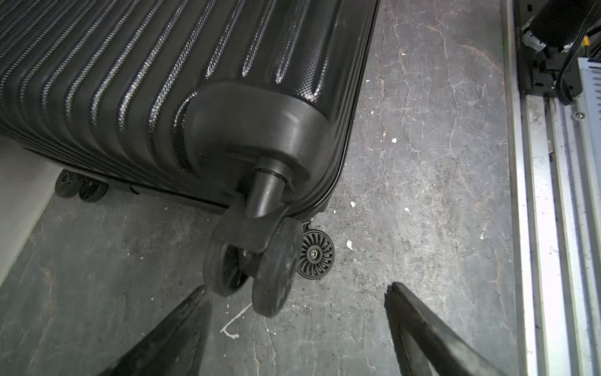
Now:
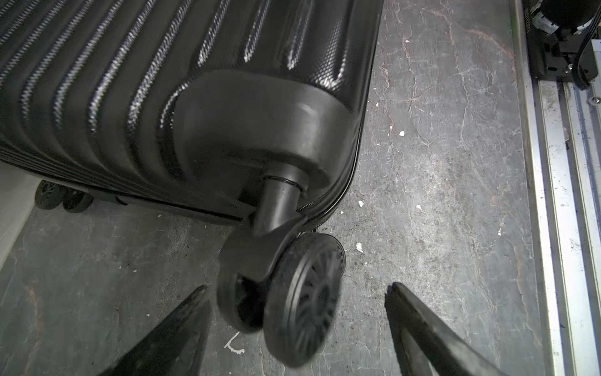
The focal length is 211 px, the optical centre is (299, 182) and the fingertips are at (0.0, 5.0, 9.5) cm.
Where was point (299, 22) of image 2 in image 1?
[287, 46]
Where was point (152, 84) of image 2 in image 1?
[169, 91]
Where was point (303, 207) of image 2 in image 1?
[291, 200]
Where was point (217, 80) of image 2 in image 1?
[220, 90]
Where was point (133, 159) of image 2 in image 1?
[152, 151]
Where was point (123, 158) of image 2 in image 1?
[144, 150]
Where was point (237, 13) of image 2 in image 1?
[238, 37]
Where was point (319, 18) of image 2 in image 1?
[303, 43]
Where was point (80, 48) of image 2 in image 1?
[112, 61]
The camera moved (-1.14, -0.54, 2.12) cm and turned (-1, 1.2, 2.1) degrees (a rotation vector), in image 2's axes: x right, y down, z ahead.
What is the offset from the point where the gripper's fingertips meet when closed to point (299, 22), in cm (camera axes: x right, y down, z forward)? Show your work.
In image 1: (287, 46)
Lens distortion: small
Without the rotation = (287, 46) rotated by (1, -1.2, -2.1) degrees = (277, 41)
Shift in x = 277 - 299 = -22 px
Pixels from centre = 277 - 299 = -22 px
Depth = (focal length · move right - pixels from centre · move ahead) / shift = (211 · (-1.14) - (-22) · 2.12) / (-22) = (-240.54 - (-46.64)) / (-22) = -193.9 / (-22) = 8.8 cm
Right of the camera ≈ 0.0 cm
Down from the camera ≈ -6.3 cm
From the fingertips = (right, down, depth) - fingertips = (0.0, -6.3, 8.8) - (0.0, 5.0, 9.5) = (0.0, -11.3, -0.7) cm
Between the fingers? no
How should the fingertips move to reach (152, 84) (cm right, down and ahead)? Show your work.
In image 1: (169, 91)
Lens distortion: small
Without the rotation = (169, 91) rotated by (1, -1.2, -2.1) degrees = (158, 90)
Shift in x = 158 - 152 = 6 px, too small to triangulate
Estimated depth ≈ 9.9 cm
Right of the camera ≈ -6.9 cm
Down from the camera ≈ -4.3 cm
From the fingertips = (right, down, depth) - fingertips = (-6.9, -4.3, 9.9) - (0.0, 5.0, 9.5) = (-6.9, -9.3, 0.4) cm
Between the fingers? no
